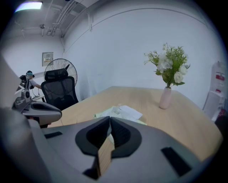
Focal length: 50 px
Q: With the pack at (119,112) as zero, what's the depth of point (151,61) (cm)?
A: ~7.7 centimeters
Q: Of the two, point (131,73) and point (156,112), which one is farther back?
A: Point (131,73)
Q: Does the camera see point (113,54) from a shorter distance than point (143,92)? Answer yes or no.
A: No
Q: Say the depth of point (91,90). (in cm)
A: ~125.6 centimeters
